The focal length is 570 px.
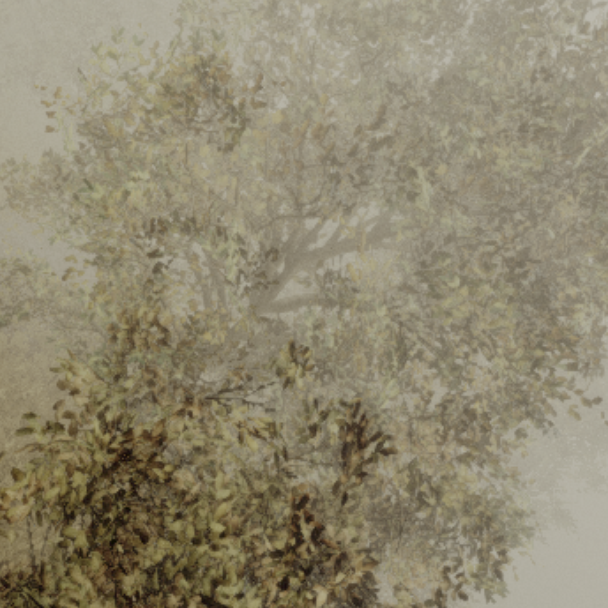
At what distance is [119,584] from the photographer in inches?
177

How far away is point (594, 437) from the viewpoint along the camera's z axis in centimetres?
1885

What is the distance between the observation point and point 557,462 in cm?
2388

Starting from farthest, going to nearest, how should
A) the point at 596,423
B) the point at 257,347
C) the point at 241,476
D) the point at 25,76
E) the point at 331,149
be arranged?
1. the point at 596,423
2. the point at 25,76
3. the point at 257,347
4. the point at 331,149
5. the point at 241,476

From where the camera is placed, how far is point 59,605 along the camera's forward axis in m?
3.57

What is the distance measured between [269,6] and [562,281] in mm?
5628

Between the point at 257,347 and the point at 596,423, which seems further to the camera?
the point at 596,423

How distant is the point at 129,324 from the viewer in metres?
5.16

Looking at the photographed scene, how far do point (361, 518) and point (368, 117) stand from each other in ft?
21.5

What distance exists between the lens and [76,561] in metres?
4.24

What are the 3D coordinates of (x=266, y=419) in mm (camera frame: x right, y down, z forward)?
(-283, 821, 4266)

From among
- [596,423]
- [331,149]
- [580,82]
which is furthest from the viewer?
[596,423]

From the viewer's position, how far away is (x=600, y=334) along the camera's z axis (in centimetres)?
688

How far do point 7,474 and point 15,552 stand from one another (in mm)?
1309

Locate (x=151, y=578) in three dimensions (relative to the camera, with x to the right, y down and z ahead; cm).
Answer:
(-121, 212, 468)

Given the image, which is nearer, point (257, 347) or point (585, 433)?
point (257, 347)

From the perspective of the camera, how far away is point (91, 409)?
13.8ft

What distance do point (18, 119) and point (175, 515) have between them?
854 inches

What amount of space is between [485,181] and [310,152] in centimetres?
425

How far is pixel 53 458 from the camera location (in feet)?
11.7

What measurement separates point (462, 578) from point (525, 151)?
4.12m

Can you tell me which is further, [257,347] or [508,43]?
[257,347]

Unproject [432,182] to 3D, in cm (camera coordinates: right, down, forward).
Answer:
(148, -144, 648)
